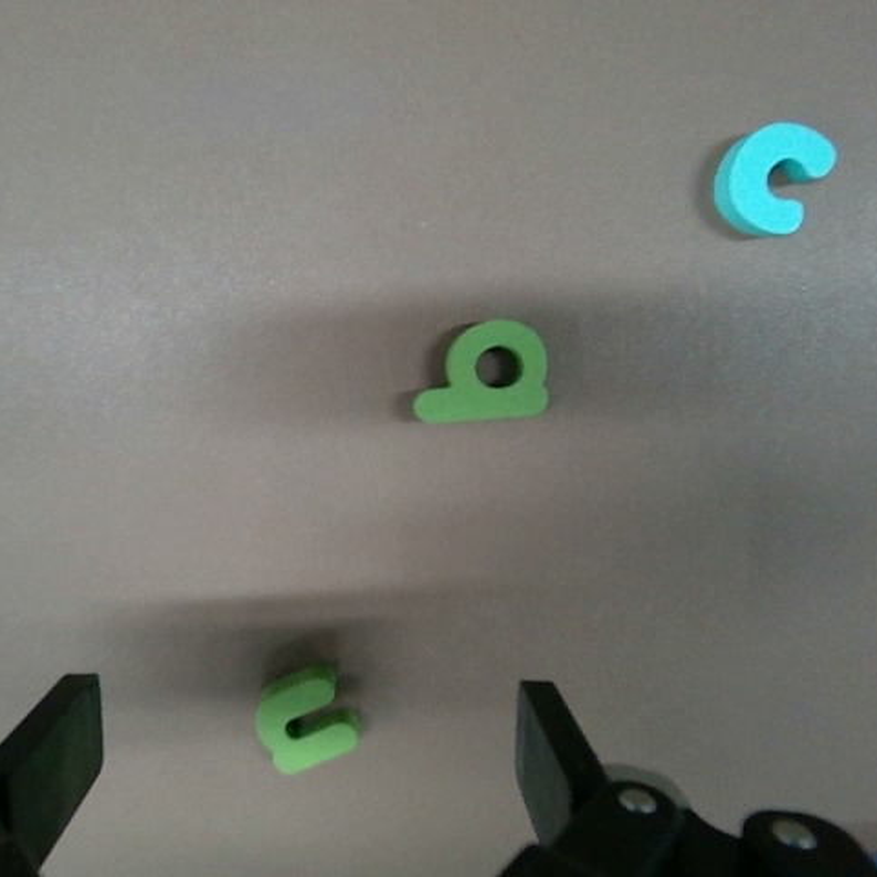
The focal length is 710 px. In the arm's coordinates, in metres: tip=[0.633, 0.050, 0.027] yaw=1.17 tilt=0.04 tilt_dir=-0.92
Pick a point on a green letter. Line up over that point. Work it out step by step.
Green letter: pixel (304, 717)
Where the gripper would land: (317, 670)
Gap right in the picture ≈ -0.005 m
Gap up in the picture ≈ -0.017 m
Picture right, in the arm's axes = (cos(yaw), sin(yaw)) = (cos(1.17), sin(1.17)) = (0.390, 0.921)
Picture up, in the arm's axes = (-sin(yaw), cos(yaw)) = (-0.921, 0.390)
Move = gap right × picture right + gap up × picture up = -0.005 × (0.390, 0.921) + (-0.017) × (-0.921, 0.390) = (0.014, -0.011) m
Target = tip + move = (0.633, 0.050) + (0.014, -0.011) = (0.647, 0.039) m
Distance to move = √(0.014² + (-0.011)²) = 0.018 m
Lined up to begin with (within 0.02 m)? 0.018 < 0.02, so yes
